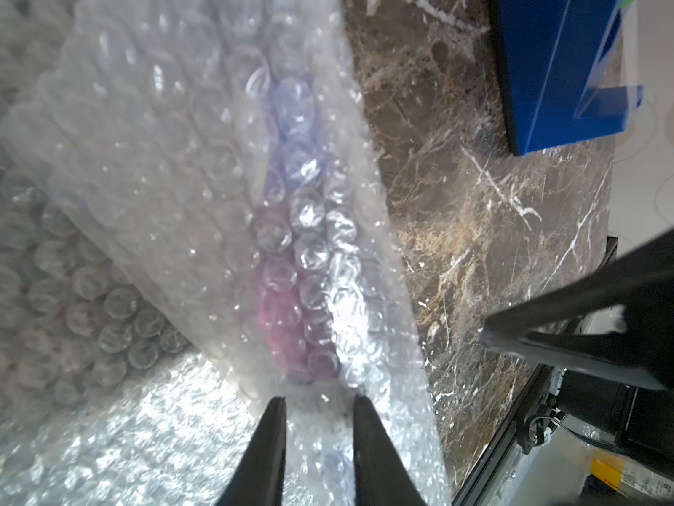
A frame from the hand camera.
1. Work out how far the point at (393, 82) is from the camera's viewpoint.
158 mm.
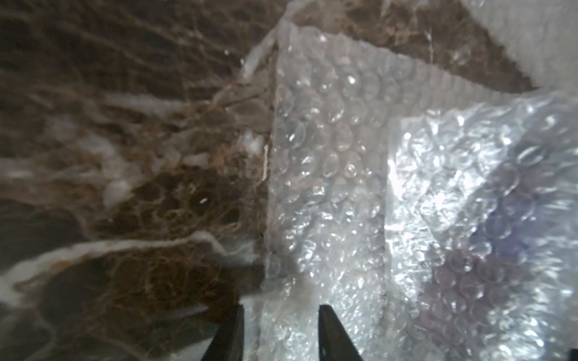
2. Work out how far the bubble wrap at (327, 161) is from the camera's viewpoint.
97 mm.
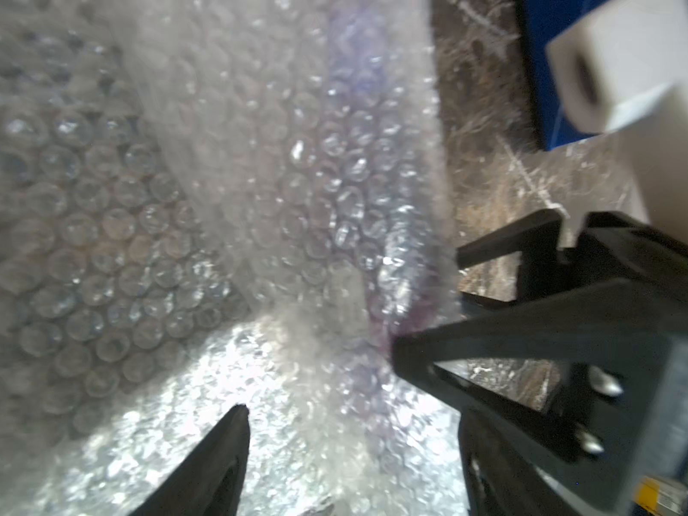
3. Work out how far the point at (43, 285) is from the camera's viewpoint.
93 mm.
